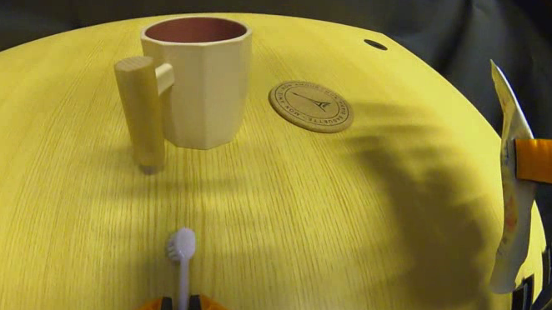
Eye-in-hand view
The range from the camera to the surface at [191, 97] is 17 centimeters.
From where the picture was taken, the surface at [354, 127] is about 28 centimeters away.
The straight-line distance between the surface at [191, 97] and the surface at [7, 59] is 51 centimeters.
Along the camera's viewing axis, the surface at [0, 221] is 12 centimeters out.
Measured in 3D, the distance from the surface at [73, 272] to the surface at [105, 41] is 43 centimeters.
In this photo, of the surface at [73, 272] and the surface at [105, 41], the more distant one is the surface at [105, 41].
